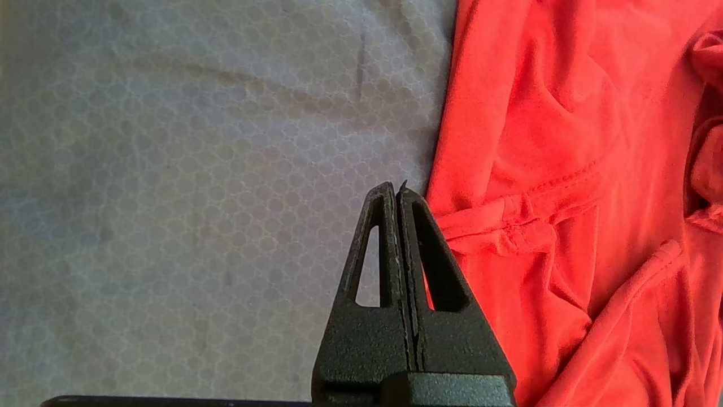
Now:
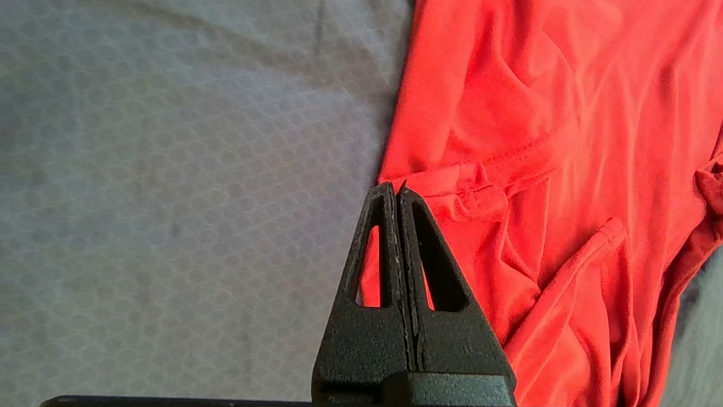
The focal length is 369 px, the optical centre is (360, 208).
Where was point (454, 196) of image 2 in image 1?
[500, 232]
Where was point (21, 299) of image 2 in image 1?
[93, 348]
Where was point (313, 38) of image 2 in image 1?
[354, 82]
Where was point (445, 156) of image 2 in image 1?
[489, 190]
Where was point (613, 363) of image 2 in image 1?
[674, 395]
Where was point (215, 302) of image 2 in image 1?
[267, 345]
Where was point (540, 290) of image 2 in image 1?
[591, 320]
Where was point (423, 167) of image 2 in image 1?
[468, 204]
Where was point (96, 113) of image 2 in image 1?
[155, 171]
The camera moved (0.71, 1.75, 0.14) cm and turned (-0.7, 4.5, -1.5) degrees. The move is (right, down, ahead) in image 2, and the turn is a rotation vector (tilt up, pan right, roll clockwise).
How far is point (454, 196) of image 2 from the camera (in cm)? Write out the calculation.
In image 1: (500, 232)
Lens distortion: small
Corrected for the turn = (500, 232) rotated by (0.7, -4.5, 1.5) degrees = (467, 230)
Shift in y = 230 - 196 = 34 px
Pixels from centre = 230 - 208 = 22 px
Depth = (focal length * move down - pixels from centre * move ahead) / shift = (369 * 1.75 - 22 * 0.14) / 34 = (645.75 - 3.08) / 34 = 642.67 / 34 = 18.9 cm
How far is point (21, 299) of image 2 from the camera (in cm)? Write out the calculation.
In image 1: (93, 348)
Lens distortion: small
Corrected for the turn = (93, 348) rotated by (0.7, -4.5, 1.5) degrees = (44, 344)
Shift in y = 344 - 299 = 45 px
Pixels from centre = 344 - 208 = 136 px
Depth = (focal length * move down - pixels from centre * move ahead) / shift = (369 * 1.75 - 136 * 0.14) / 45 = (645.75 - 19.04) / 45 = 626.71 / 45 = 13.9 cm
